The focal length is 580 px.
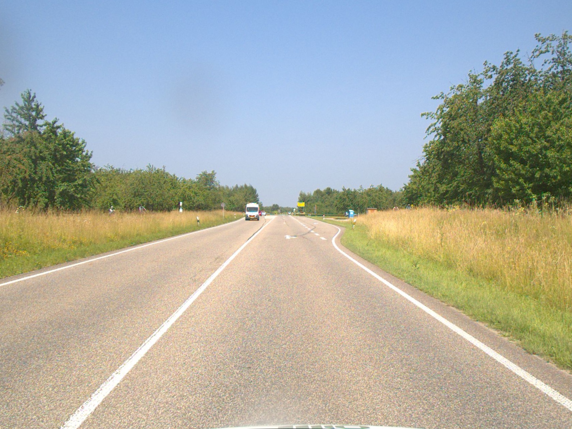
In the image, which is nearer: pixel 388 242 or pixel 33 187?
pixel 388 242

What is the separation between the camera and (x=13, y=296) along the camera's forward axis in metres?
10.1

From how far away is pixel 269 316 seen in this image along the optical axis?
841cm

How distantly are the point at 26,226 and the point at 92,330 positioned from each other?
16128 millimetres

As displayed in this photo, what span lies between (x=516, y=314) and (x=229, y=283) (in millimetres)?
6112

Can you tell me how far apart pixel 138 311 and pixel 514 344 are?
536cm

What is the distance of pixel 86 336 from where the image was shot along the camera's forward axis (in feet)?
23.1

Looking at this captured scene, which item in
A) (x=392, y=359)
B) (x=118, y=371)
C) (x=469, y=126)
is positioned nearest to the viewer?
(x=118, y=371)

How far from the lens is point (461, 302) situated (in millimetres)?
9573

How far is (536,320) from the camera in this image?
744 centimetres

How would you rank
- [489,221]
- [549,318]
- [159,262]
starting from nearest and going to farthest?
[549,318] → [159,262] → [489,221]

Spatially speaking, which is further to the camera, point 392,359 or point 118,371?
point 392,359

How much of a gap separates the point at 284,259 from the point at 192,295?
8.02 metres

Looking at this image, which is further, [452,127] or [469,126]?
[469,126]

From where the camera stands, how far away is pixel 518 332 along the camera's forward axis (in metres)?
7.34

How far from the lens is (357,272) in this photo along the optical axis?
1495 cm

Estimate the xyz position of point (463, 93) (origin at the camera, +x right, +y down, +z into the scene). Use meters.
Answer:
(13.12, -8.46, 42.32)

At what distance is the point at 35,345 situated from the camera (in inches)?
261

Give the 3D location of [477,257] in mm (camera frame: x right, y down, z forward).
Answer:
(4809, 1021, 14472)

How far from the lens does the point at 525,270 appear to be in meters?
12.5

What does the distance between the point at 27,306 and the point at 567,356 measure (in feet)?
25.1

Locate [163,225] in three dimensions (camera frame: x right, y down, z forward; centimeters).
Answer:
(-868, 72, 4116)

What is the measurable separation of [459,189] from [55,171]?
3731 centimetres
